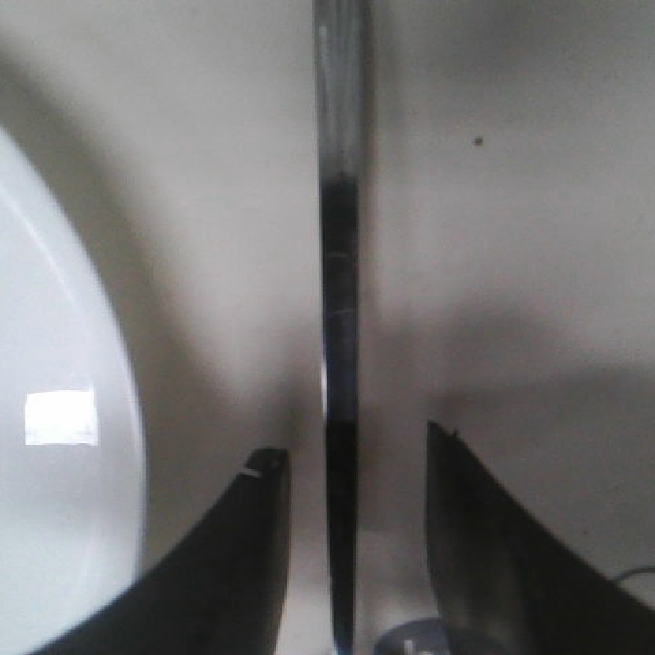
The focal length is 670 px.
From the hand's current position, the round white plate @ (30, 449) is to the left.
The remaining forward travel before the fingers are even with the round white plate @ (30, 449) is 16 millimetres.
